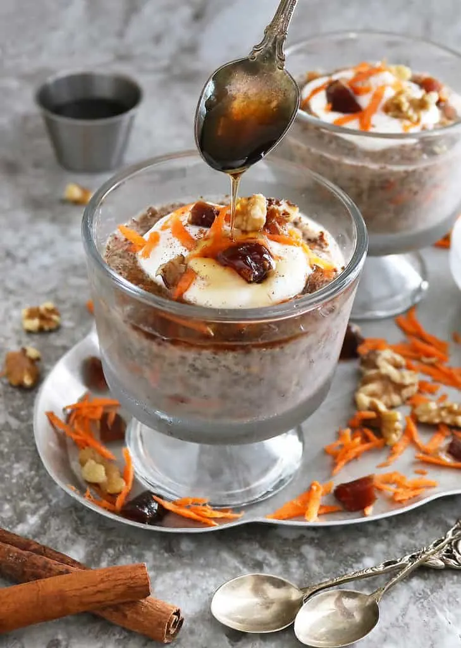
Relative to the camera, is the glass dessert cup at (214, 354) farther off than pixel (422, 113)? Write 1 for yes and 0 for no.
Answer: 0
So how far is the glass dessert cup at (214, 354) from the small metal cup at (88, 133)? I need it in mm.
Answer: 235 mm.
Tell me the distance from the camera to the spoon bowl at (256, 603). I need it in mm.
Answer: 403 mm.
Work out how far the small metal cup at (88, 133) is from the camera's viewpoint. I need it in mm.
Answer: 594 mm.
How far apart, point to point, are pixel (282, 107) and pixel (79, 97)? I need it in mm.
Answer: 243 mm.
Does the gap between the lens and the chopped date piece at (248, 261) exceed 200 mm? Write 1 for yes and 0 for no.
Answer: 1
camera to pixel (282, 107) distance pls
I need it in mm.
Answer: 404 mm.
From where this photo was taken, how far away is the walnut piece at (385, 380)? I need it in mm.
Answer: 483 mm.
